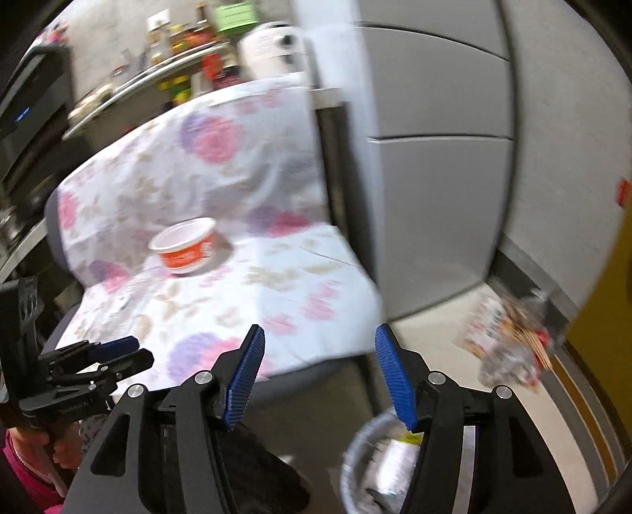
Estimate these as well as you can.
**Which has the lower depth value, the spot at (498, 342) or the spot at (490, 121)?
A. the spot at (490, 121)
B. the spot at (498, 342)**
A

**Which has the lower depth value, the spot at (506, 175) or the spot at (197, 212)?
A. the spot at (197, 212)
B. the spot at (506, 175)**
A

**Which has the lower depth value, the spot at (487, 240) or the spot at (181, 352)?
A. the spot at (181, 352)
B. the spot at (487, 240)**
A

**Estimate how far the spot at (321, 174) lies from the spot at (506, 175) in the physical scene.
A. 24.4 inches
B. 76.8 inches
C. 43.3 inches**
A

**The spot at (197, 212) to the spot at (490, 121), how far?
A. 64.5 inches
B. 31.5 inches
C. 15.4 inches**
B

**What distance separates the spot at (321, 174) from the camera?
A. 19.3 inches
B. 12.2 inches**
A

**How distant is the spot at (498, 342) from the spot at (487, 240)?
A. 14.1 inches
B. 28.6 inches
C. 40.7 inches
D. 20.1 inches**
A

